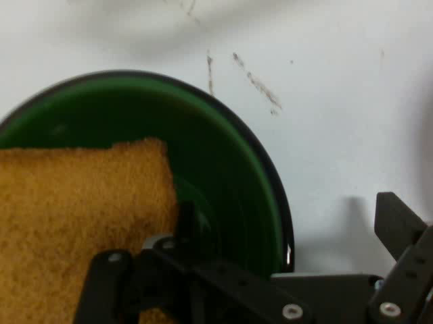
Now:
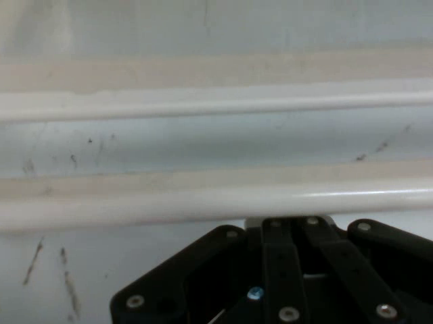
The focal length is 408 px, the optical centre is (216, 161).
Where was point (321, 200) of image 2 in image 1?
out of view
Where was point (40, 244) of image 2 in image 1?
[208, 57]
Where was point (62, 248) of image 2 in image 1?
[235, 53]
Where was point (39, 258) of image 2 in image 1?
[216, 70]
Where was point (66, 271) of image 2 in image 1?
[250, 71]
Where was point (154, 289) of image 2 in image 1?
on the gripper
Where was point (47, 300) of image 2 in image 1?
[244, 104]
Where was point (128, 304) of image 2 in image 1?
on the gripper
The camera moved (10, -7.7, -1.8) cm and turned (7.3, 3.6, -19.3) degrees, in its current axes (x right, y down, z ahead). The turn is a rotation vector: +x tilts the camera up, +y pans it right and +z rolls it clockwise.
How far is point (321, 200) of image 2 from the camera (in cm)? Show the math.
In image 1: out of view, so can't triangulate
Depth by eye ≈ 15.0 cm
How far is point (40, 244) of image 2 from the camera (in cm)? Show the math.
In image 1: (208, 57)
Lens distortion: small
Without the rotation = (208, 57) rotated by (-7.3, -3.6, 19.3) degrees = (209, 109)
Shift in x = 209 - 40 = 169 px
Pixels from centre = 209 - 216 = -7 px
Depth = (focal length · move right - pixels from centre · move ahead) / shift = (408 · 10 - (-7) · (-1.8)) / 169 = (4080 - 12.6) / 169 = 4067.4 / 169 = 24.1 cm
